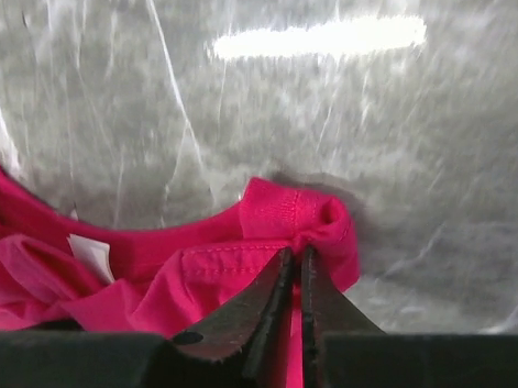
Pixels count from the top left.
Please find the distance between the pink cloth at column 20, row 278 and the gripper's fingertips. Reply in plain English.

The separation between the fingertips and the pink cloth measures 15.3 cm.

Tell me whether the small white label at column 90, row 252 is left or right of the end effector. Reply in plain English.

With the gripper as reference, the small white label at column 90, row 252 sits to the left.

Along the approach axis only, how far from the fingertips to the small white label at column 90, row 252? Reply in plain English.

The approach depth from the fingertips to the small white label at column 90, row 252 is about 2.9 cm.

